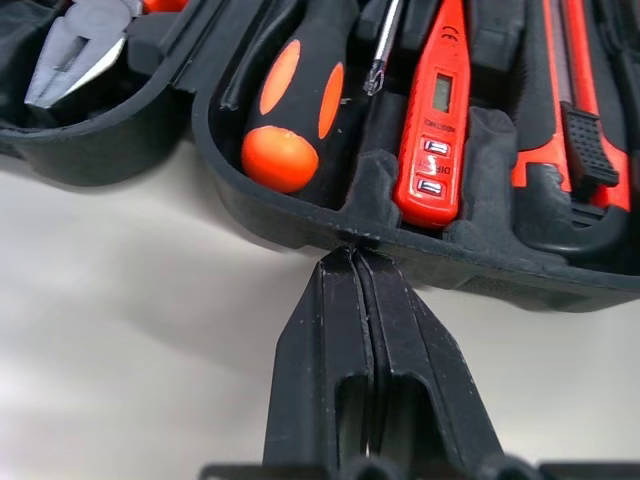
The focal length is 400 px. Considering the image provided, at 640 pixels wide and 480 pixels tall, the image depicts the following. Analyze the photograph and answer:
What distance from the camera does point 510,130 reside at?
0.119 meters

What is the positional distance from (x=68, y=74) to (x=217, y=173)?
52mm

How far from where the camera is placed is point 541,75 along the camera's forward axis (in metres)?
0.128

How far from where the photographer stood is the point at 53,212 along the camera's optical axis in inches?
4.22

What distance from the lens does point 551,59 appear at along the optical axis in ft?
0.433

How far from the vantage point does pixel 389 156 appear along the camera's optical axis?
4.31 inches

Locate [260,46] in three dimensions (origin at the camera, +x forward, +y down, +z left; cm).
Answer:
(11.8, -5.8, 1.8)

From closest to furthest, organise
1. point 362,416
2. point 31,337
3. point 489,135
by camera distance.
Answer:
1. point 362,416
2. point 31,337
3. point 489,135

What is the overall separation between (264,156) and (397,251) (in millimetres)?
40

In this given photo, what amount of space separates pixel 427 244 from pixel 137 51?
9.5 centimetres

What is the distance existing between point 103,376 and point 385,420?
71 mm

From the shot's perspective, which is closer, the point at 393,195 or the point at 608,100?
the point at 393,195

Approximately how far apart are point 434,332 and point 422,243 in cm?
3.2

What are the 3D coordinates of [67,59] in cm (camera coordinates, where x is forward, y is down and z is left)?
(10.5, -4.9, 6.8)

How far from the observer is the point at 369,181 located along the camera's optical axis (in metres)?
0.102

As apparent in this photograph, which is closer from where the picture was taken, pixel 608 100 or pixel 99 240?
pixel 99 240

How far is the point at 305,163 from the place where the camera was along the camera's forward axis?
101 millimetres

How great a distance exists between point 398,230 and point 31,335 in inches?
3.66

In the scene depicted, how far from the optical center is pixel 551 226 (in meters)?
0.105

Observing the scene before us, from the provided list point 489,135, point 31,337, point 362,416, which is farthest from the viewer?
point 489,135

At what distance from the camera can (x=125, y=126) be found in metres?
0.098

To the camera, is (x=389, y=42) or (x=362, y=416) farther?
(x=389, y=42)

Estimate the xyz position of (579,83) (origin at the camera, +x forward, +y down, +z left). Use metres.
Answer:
(0.130, -0.052, -0.086)
